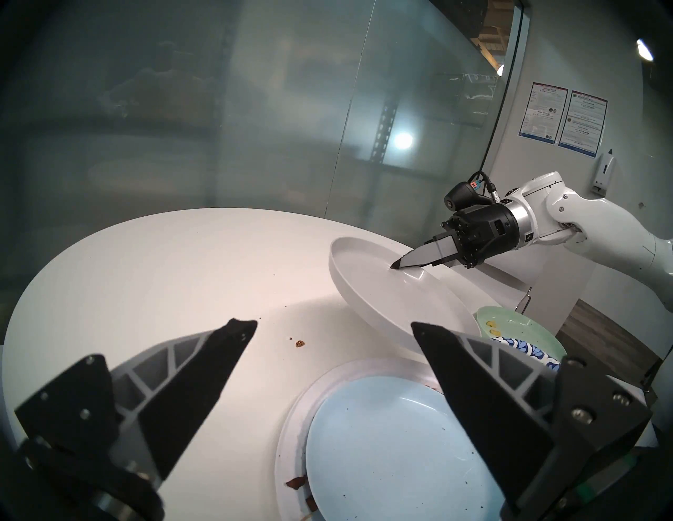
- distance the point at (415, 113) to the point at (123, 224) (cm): 125.5
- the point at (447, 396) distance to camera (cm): 8.2
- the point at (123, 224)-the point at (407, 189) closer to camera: point at (123, 224)
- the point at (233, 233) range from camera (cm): 59.9
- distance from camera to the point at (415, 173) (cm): 138.5
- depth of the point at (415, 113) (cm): 117.3
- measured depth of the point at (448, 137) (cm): 141.5
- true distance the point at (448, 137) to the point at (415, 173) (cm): 32.2
